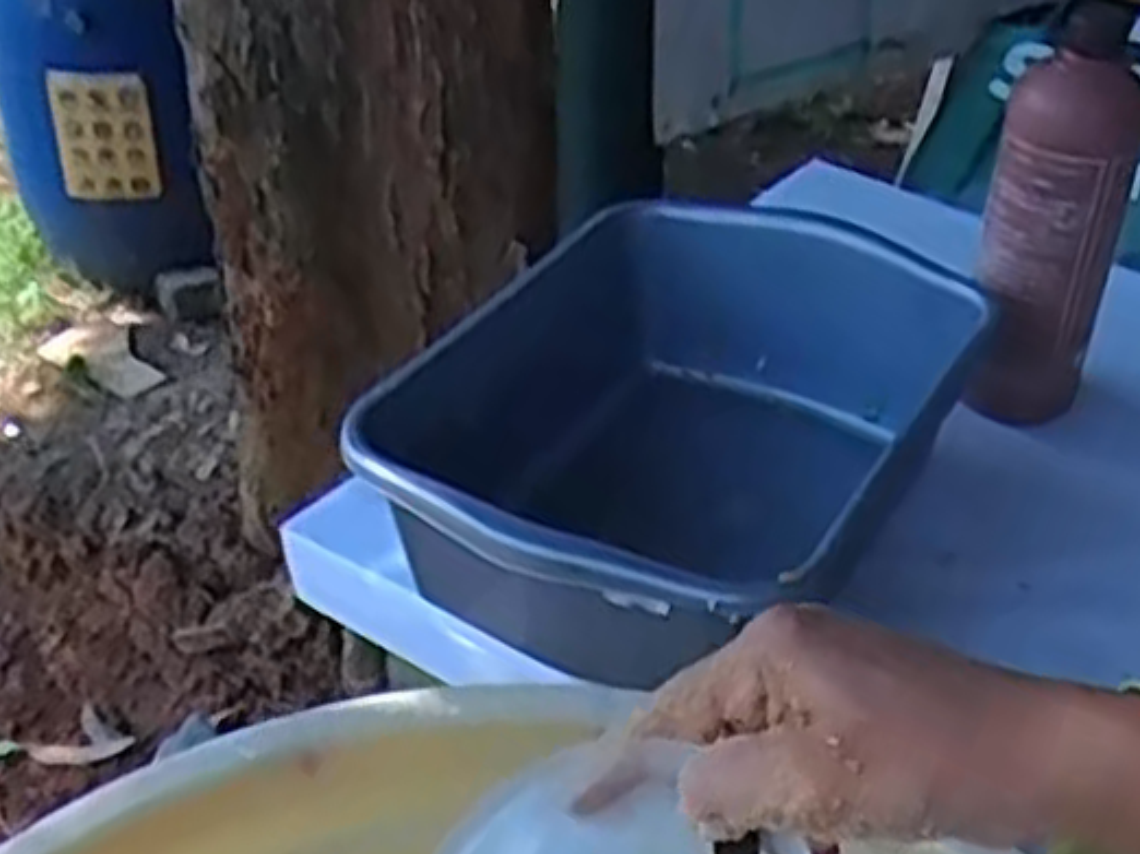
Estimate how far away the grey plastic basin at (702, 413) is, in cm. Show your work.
Opposite edges: (445, 612), (906, 255)
True span ≈ 31.7 cm
Span in pixels = sqrt((906 - 445)^2 + (612 - 255)^2) = 583 px
Focal length ≈ 1420 px
Depth = focal length * true span / span in pixels = 1420 * 31.7 / 583 = 77.2 cm
